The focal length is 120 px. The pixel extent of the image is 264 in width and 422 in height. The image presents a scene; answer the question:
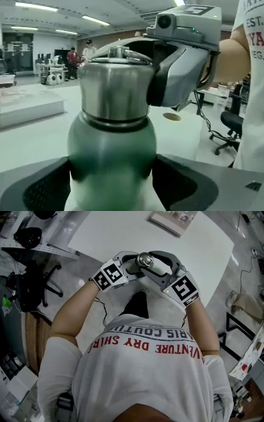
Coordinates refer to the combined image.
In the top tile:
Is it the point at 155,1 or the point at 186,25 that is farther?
the point at 155,1

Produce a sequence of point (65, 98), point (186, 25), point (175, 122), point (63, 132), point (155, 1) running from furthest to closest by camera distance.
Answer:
point (155, 1) > point (65, 98) > point (175, 122) > point (63, 132) > point (186, 25)

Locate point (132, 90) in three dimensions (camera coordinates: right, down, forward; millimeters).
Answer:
(1, -9, 73)

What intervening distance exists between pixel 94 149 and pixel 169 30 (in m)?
0.15

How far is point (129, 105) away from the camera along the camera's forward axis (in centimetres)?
7.6

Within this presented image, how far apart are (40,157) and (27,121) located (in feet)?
0.41

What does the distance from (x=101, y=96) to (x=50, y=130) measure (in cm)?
20.1

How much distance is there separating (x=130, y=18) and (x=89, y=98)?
5106mm

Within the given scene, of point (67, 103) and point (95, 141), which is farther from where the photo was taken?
point (67, 103)

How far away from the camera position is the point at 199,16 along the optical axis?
112 mm

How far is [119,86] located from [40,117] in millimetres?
268

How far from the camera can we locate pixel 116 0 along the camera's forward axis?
2.52 meters

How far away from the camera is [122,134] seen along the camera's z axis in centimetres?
8.0

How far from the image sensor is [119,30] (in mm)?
4528

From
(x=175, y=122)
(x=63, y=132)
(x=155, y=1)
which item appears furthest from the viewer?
(x=155, y=1)

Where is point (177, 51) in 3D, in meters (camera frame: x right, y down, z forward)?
(0.041, -0.047, 0.098)

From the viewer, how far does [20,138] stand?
0.15m

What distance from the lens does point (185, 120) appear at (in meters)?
0.34

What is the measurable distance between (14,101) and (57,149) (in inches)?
7.82

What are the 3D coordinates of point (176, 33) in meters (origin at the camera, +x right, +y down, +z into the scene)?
(0.057, -0.086, 0.129)

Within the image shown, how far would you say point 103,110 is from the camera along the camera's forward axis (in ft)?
0.25

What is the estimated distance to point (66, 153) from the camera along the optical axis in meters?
0.16
